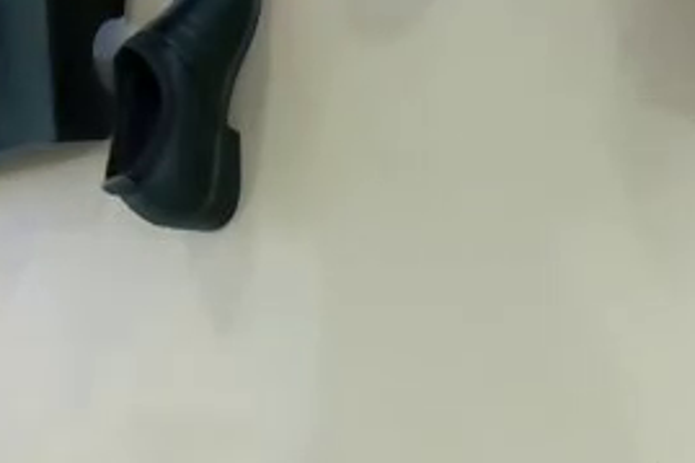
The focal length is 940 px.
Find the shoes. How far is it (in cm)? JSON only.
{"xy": [187, 68], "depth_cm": 64.1}
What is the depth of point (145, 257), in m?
0.743
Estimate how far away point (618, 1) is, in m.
0.541
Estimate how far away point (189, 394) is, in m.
0.688
